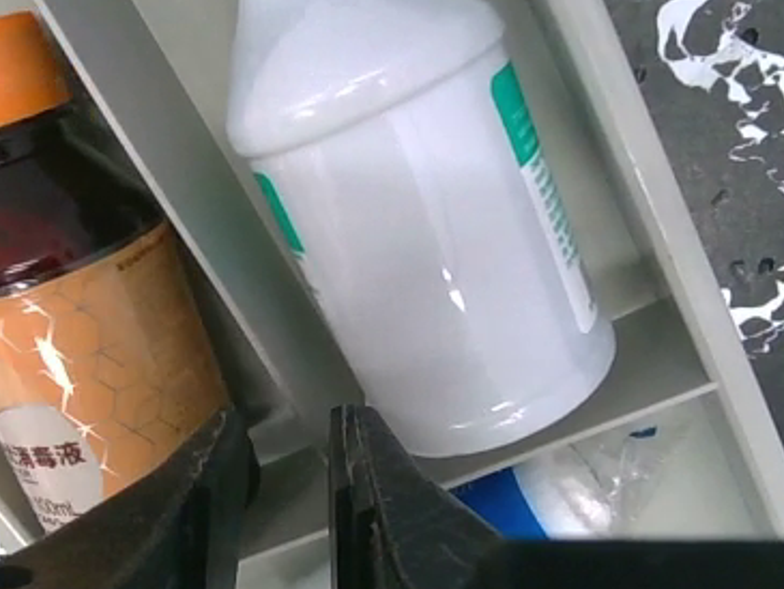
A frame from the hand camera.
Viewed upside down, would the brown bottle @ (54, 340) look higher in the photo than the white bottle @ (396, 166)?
yes

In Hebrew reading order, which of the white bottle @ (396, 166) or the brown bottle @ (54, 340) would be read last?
the brown bottle

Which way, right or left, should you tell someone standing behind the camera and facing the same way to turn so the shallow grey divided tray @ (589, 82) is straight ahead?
right

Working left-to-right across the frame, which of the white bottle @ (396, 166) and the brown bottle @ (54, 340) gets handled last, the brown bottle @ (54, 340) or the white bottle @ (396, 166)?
the white bottle

